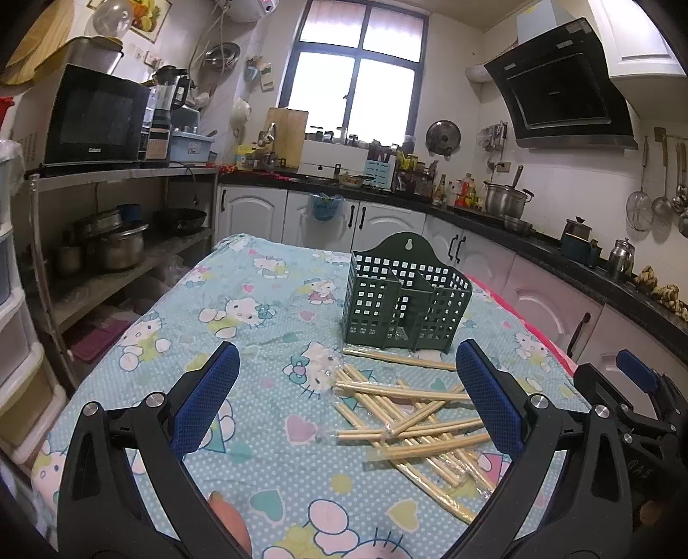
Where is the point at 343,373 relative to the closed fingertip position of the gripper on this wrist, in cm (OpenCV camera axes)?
(0.0, 8.4, 17.1)

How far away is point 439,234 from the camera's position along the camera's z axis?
1.34 meters

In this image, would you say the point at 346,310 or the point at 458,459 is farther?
the point at 346,310

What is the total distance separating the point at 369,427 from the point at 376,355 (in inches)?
4.94

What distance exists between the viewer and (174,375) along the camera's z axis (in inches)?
9.43

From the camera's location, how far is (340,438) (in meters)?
0.21

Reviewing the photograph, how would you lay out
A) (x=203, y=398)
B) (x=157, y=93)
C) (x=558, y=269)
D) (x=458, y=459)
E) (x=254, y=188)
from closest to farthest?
(x=203, y=398), (x=458, y=459), (x=558, y=269), (x=157, y=93), (x=254, y=188)

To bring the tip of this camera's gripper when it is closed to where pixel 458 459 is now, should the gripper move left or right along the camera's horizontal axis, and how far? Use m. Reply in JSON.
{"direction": "right", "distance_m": 0.112}

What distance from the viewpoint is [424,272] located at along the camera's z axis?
1.360 ft

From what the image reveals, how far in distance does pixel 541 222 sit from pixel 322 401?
4.952 feet

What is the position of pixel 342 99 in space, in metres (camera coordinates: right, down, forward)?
(-0.005, -1.426, 1.823)

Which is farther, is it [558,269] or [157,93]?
[157,93]

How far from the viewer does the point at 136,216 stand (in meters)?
0.84

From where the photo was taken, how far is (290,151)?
1799mm

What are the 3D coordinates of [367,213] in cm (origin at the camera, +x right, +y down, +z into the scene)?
(13.7, -34.7, 148.6)

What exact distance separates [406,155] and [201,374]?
208.0cm

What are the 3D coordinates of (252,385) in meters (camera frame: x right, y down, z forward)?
(-0.100, 0.122, 0.262)

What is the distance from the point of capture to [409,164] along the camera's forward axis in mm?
1825

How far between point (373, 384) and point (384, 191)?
1664 millimetres

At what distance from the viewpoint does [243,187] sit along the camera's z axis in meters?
1.38

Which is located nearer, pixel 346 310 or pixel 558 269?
pixel 346 310

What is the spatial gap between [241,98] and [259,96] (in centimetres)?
19.2

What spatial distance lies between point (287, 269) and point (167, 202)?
128.3cm

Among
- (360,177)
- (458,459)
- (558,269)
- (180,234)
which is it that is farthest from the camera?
(360,177)

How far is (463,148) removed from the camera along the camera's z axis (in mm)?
1851

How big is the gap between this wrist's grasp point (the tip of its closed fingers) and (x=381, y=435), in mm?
148

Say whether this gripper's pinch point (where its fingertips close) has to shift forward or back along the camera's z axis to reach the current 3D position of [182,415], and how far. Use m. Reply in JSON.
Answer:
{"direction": "back", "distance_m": 0.070}
